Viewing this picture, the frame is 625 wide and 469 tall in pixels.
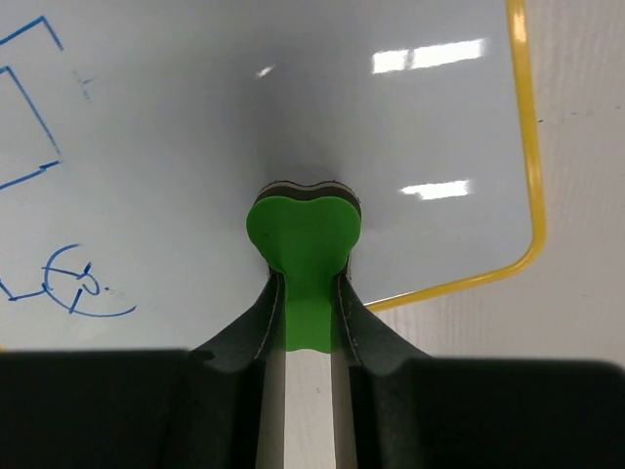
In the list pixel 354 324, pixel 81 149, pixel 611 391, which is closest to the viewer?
pixel 611 391

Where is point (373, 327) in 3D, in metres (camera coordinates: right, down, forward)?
(0.015, 0.024, 0.094)

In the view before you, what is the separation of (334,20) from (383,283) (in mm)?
120

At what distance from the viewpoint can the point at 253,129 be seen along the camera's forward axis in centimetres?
16.3

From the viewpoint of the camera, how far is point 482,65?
14.9cm

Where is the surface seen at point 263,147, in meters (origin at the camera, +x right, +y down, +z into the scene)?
(-0.021, -0.036, 0.166)

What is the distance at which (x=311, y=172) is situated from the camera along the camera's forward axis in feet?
0.560

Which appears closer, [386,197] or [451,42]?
[451,42]

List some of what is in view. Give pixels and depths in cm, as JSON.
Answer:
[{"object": "green heart-shaped eraser", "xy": [304, 230], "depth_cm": 14.2}]

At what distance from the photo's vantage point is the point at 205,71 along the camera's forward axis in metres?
0.154

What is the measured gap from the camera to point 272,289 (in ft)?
0.415

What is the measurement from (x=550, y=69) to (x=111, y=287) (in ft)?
0.742

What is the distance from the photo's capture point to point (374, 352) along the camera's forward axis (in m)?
0.078

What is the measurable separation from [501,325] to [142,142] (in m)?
0.202

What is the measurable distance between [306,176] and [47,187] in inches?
4.80

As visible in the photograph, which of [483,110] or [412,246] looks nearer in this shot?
[483,110]

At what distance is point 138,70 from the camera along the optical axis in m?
0.155

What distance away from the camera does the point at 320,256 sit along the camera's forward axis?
144 millimetres
